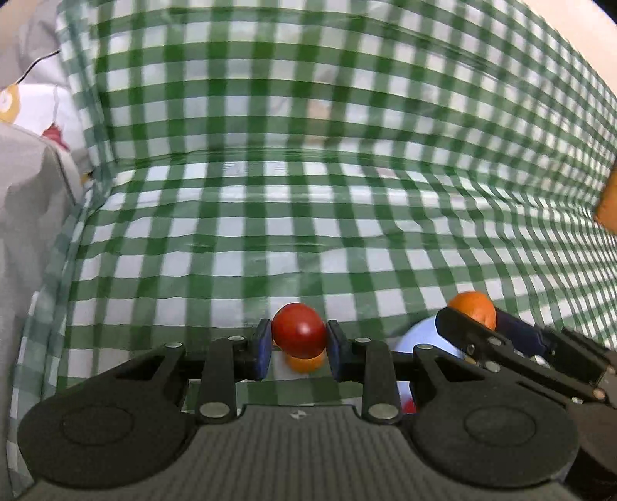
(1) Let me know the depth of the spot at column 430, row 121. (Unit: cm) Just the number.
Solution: 41.4
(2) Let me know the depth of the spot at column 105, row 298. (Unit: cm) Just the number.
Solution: 25.8
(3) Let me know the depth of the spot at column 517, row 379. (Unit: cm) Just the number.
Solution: 6.8
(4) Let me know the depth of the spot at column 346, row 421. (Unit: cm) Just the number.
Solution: 5.7
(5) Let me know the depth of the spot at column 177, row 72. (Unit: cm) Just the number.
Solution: 30.7
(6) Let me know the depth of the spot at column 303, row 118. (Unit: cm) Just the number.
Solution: 39.6
